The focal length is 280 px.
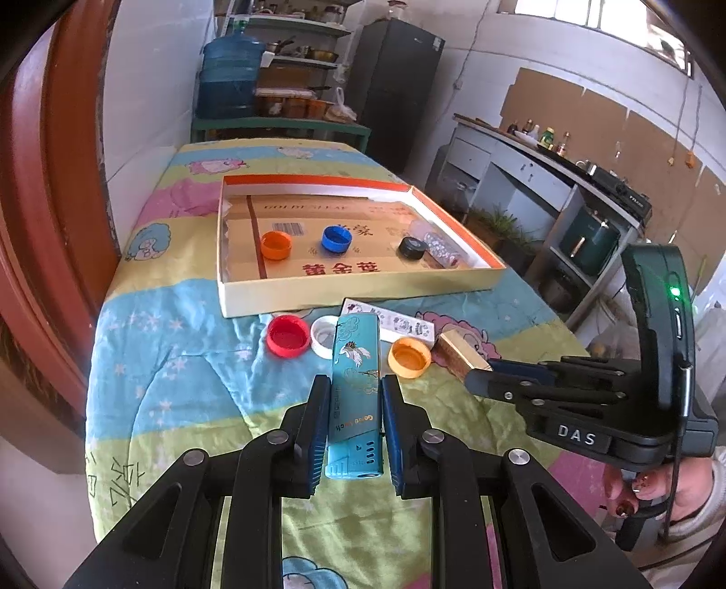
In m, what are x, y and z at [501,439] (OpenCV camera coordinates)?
(0.104, 0.094, 0.169)

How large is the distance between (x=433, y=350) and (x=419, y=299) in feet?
0.19

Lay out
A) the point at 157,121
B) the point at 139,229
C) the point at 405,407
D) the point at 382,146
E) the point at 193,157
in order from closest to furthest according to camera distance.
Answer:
the point at 405,407, the point at 139,229, the point at 157,121, the point at 193,157, the point at 382,146

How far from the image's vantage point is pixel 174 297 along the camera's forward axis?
0.623 feet

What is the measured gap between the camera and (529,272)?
3.934 feet

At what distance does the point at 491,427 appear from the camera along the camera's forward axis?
0.577 feet

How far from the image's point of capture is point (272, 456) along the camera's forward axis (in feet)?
0.22

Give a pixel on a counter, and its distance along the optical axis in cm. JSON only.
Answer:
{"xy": [567, 181], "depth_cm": 88.7}

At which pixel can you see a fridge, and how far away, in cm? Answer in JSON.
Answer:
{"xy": [395, 86], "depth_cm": 169.1}

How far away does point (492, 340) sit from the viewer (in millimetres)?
245

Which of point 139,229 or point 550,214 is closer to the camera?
point 139,229

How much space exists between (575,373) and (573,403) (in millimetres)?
63

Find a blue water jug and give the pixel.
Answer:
(232, 77)

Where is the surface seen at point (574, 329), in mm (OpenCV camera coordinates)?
(1040, 89, 1053)

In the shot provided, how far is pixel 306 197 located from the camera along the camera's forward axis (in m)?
0.36

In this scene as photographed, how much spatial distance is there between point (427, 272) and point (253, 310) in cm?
14.7

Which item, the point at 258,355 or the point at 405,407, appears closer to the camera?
the point at 405,407

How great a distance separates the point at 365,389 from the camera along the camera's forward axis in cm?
11.7

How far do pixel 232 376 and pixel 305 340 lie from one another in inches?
2.21

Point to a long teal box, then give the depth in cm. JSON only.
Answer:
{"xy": [354, 376], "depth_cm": 12.1}

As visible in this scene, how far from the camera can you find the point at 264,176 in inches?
12.91
